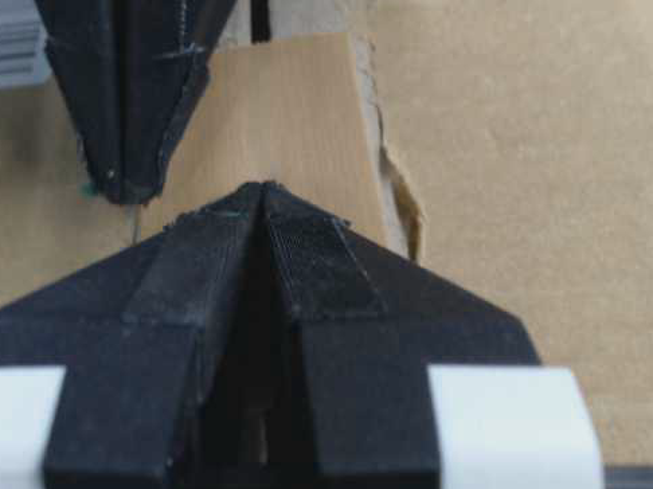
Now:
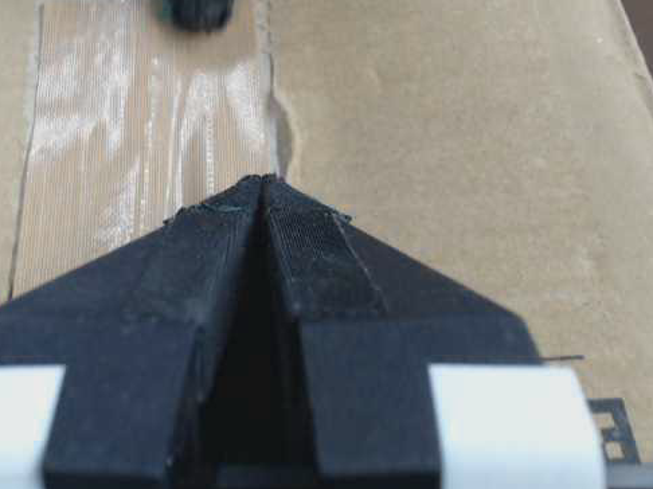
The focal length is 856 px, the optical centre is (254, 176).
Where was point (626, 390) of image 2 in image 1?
out of view
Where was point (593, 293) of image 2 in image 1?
out of view
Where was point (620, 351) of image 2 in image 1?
out of view
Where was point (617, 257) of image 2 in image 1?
out of view
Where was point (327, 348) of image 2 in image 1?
on the gripper
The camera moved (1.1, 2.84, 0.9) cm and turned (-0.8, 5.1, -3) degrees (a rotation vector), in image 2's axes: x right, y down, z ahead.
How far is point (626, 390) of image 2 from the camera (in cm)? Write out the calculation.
Same point in image 1: out of view, so can't triangulate
Depth ≈ 12.8 cm
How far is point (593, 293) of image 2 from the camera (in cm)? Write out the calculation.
Same point in image 1: out of view, so can't triangulate
Depth ≈ 13.5 cm
